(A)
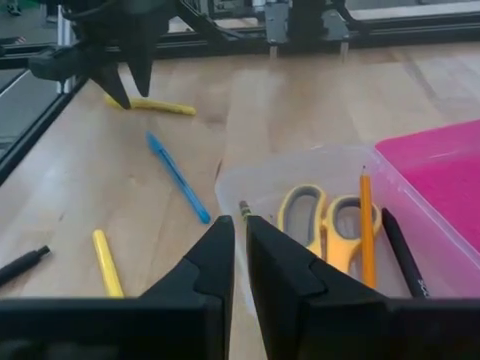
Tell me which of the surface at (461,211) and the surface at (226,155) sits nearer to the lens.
The surface at (461,211)

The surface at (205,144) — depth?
13.9 inches

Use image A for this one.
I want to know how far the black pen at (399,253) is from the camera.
9.1 inches

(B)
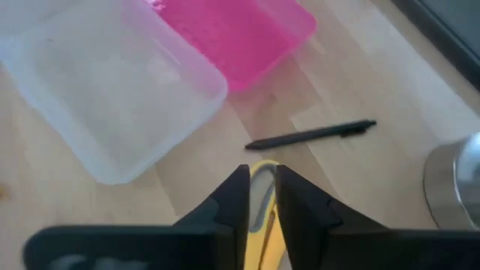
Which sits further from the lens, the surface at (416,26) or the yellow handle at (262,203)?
The surface at (416,26)

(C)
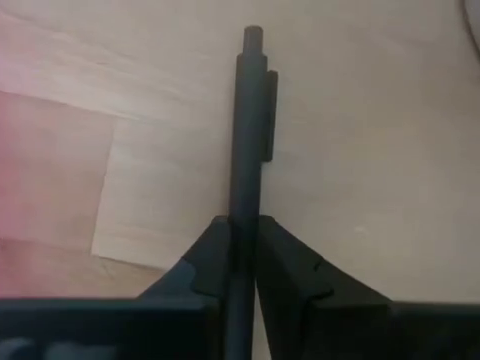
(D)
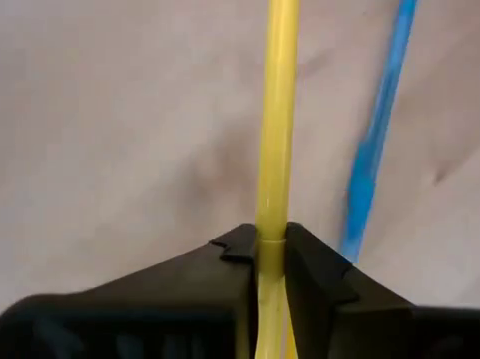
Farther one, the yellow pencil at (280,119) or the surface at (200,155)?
The surface at (200,155)

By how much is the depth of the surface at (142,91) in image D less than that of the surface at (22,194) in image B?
1.4 inches

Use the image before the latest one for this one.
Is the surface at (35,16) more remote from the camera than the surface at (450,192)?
No

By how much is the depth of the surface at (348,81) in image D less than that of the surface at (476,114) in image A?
7.6 inches

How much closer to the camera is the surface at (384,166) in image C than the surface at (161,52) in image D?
2.6 inches

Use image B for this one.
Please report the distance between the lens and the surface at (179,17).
11.2 inches

